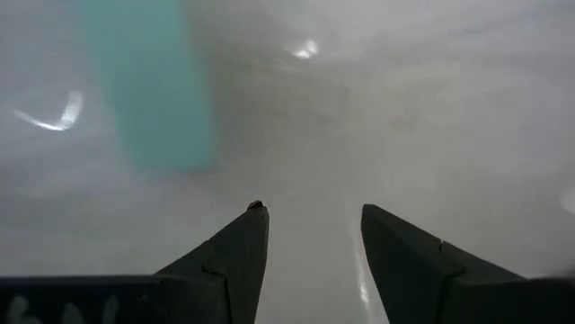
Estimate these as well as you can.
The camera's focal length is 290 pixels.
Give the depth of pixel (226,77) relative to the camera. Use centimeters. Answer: About 12.2 cm
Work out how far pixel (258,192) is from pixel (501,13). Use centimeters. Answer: About 14.0 cm
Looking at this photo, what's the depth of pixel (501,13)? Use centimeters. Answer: About 13.0 cm
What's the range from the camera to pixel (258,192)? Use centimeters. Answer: About 14.8 cm
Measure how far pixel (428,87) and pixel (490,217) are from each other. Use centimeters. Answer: About 10.4 cm
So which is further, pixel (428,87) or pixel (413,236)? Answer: Pixel (428,87)
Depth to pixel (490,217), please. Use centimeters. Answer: About 18.4 cm
